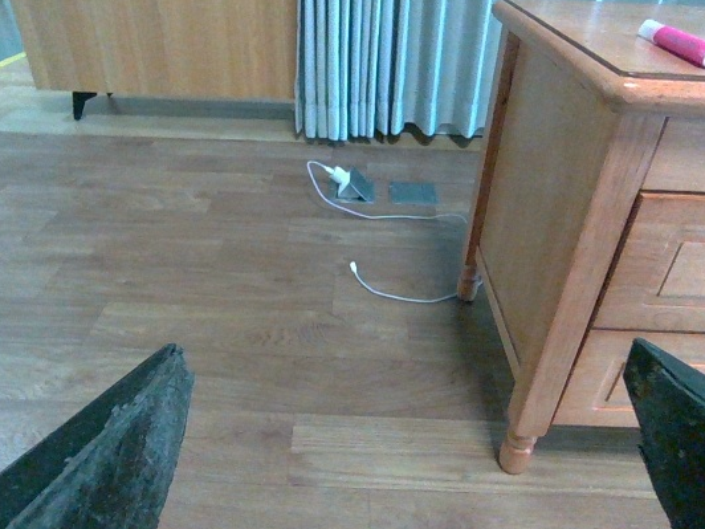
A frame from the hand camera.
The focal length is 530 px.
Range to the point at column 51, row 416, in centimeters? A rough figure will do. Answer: 76 centimeters from the camera.
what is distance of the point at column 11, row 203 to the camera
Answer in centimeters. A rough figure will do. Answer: About 130 centimeters from the camera.
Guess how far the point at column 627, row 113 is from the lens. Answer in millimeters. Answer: Roughly 401 millimeters from the viewpoint.
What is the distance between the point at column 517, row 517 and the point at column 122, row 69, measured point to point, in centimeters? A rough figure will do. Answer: ~167 centimeters
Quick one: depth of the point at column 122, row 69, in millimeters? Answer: Close to 1664 millimeters.
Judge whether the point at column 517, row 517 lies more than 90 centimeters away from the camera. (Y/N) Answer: N
